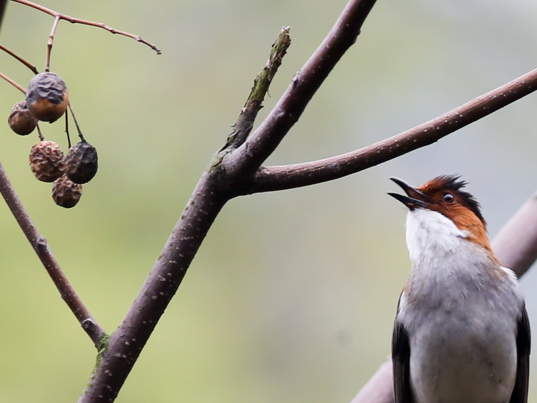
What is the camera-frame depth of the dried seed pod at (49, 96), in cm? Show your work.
Opposite edges: (47, 71), (47, 122)
Actual size parallel to the image plane ≈ 2.1 cm
Apparent size = 122 − 71 = 51 px
Focal length ≈ 18310 px
Depth = focal length × actual size ÷ apparent size = 18310 × 2.1 ÷ 51 = 753.9 cm
